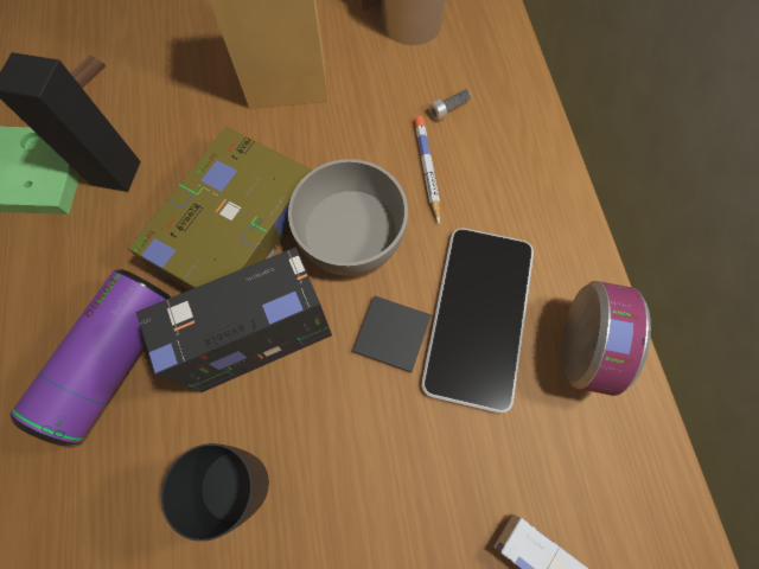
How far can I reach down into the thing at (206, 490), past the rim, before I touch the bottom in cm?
6.4
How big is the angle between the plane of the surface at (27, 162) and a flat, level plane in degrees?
0
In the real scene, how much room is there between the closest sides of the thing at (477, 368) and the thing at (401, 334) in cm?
0.3
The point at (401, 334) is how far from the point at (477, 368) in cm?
6.9
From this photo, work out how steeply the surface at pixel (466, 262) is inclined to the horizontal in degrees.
0
